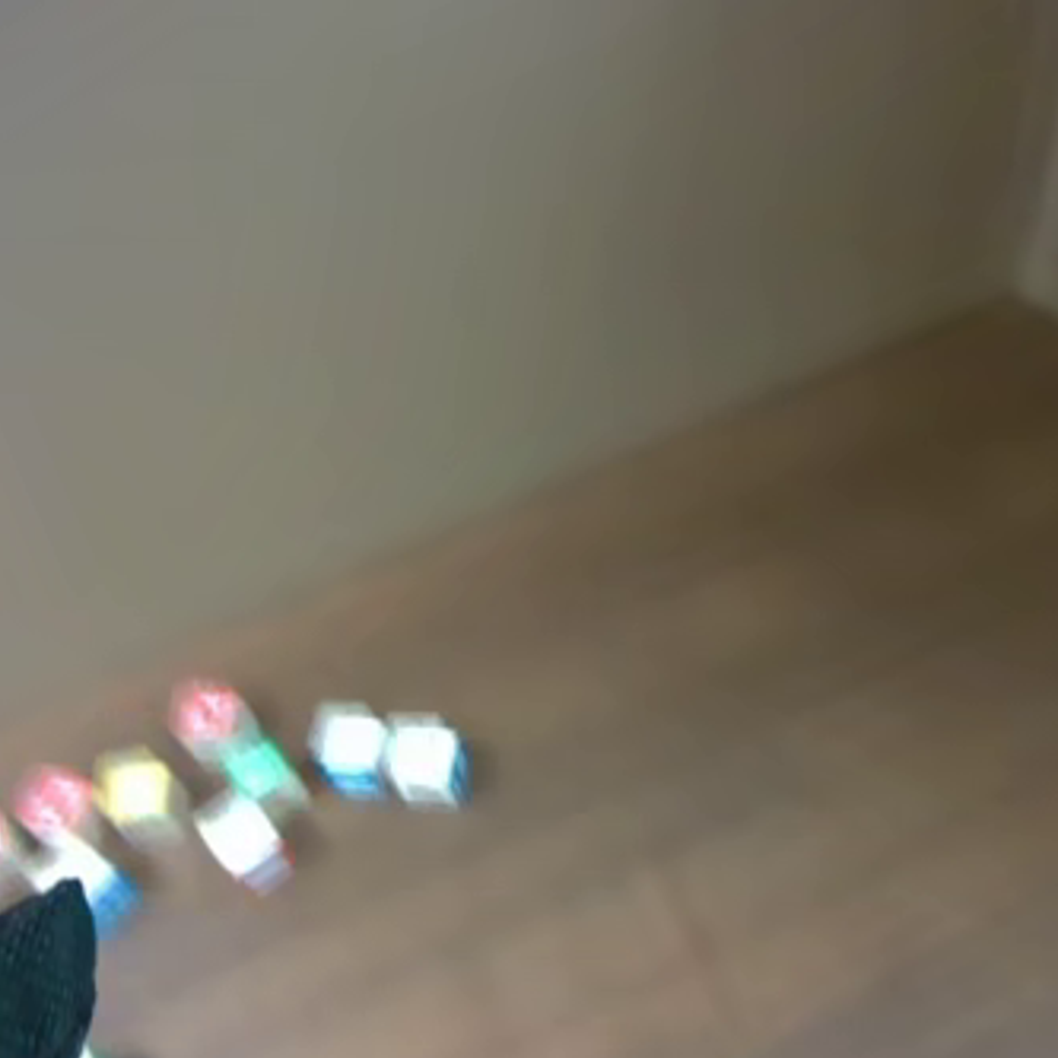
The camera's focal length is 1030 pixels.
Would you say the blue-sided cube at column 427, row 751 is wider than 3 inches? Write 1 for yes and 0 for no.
0

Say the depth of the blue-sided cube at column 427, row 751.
22 inches.

